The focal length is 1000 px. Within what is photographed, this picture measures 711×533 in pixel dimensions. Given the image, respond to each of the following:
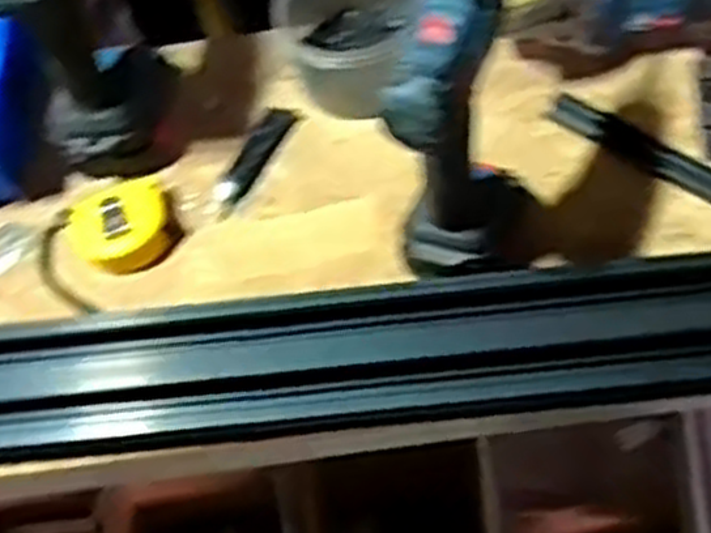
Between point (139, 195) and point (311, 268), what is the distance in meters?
0.146

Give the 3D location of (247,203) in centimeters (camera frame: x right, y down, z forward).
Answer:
(-8.1, -4.9, 77.5)

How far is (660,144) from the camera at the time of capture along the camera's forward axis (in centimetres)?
73.6

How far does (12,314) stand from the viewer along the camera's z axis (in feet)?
2.468

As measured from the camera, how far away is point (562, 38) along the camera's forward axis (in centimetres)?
76.3

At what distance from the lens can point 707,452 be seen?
3.245 feet

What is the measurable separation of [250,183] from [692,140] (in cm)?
33.4

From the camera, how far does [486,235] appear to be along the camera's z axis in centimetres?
65.8

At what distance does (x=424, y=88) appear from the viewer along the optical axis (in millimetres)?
523

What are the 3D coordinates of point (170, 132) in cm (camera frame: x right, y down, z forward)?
(-14.4, -10.6, 80.0)

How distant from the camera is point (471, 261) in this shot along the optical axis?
0.667 meters

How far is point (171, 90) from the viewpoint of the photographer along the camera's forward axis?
83.9 centimetres

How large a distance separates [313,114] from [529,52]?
0.595ft

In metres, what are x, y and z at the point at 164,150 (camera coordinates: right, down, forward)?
(-0.145, -0.090, 0.781)

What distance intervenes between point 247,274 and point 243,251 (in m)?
0.018

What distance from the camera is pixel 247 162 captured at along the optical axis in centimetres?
77.5

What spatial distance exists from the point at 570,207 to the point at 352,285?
164mm

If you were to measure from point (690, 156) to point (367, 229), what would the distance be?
0.799 ft
